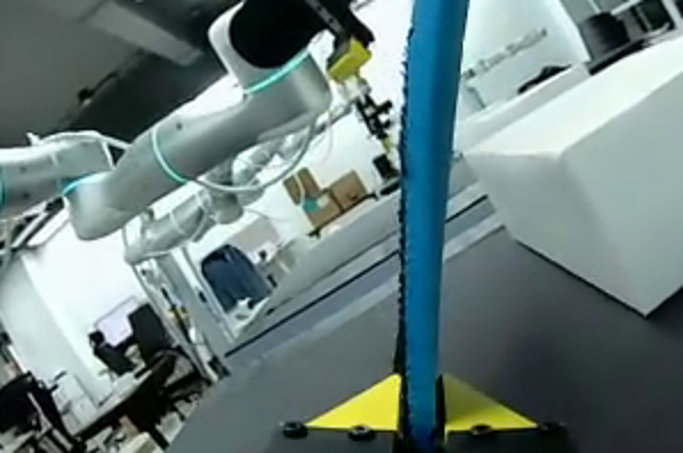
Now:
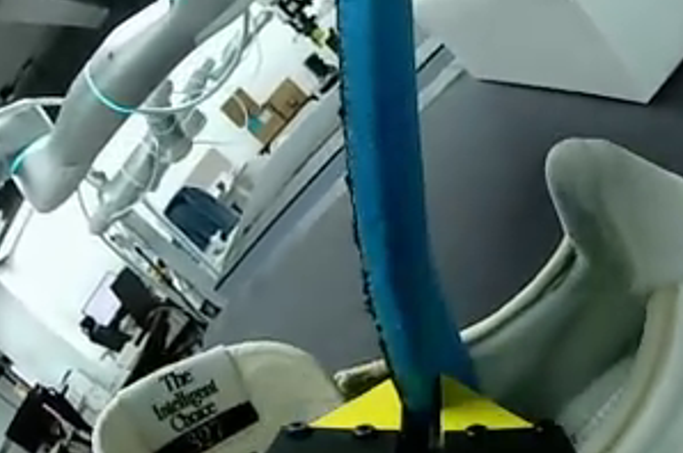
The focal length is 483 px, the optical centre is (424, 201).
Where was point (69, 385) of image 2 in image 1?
[60, 385]
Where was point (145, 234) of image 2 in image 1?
[175, 279]
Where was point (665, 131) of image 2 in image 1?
[650, 356]
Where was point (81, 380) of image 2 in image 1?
[72, 385]
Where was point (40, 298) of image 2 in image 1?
[57, 295]
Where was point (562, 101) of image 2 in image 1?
[578, 292]
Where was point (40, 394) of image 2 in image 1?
[28, 382]
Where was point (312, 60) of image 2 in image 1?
[380, 160]
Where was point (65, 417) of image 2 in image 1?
[45, 412]
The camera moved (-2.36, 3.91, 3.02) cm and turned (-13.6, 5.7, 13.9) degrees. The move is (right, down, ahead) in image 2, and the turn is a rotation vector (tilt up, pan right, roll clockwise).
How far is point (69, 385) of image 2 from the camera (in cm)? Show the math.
In image 1: (60, 385)
Lens distortion: too large to triangulate
Depth ≈ 427.1 cm
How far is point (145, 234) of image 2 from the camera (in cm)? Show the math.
In image 1: (175, 279)
Lens distortion: too large to triangulate
Depth ≈ 181.1 cm
